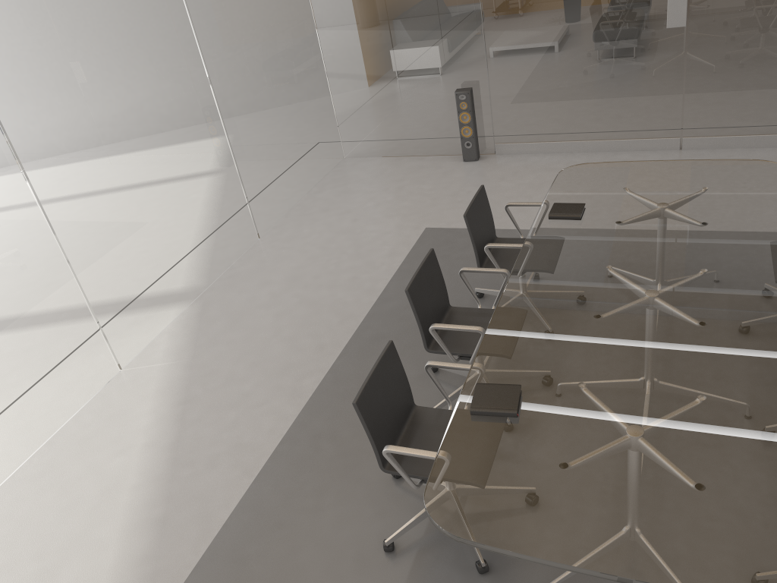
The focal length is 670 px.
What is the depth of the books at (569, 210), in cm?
387.5
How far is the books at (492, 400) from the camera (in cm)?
264.5
